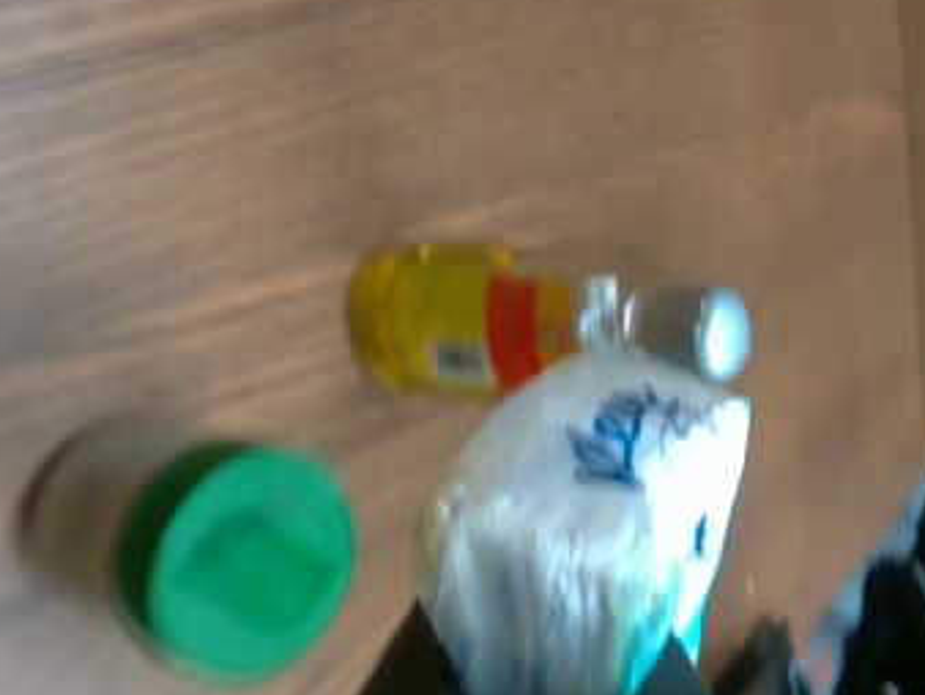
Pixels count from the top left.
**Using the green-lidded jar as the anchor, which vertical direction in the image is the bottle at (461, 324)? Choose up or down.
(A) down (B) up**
B

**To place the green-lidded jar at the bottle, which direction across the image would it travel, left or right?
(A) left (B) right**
B

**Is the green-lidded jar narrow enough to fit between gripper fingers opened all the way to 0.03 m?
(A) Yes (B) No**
B

